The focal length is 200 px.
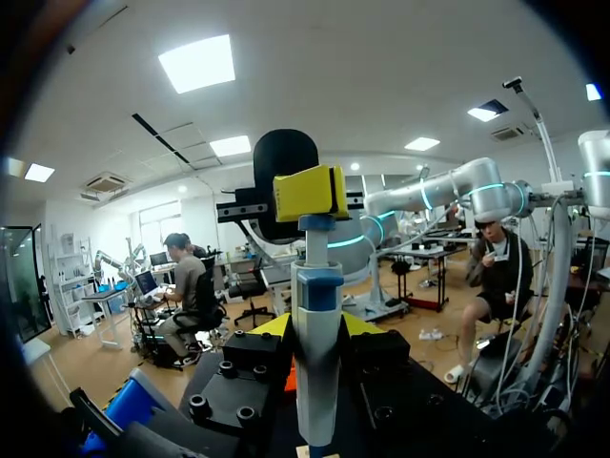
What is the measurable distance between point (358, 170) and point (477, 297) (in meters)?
4.692

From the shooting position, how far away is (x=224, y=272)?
3.820 m

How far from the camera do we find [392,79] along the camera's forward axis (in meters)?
1.571

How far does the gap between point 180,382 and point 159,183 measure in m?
3.583

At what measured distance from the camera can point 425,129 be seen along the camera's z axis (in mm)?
2832

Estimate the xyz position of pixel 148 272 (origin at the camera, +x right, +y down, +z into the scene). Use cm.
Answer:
(-182.9, 36.6, 164.2)

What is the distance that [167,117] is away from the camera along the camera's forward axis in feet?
4.863

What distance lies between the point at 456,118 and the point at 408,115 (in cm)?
90.8

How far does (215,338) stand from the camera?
2.058 m

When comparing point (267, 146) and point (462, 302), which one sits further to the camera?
point (462, 302)

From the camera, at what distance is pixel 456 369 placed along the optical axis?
94.7 cm

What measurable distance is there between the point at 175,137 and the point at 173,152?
446mm

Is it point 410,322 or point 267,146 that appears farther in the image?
point 410,322

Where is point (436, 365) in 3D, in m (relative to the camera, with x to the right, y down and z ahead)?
(0.960, 1.005, 1.157)

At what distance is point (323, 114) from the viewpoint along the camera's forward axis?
2.366m

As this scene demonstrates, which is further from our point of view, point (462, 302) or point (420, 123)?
point (420, 123)

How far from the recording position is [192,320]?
1.467 meters
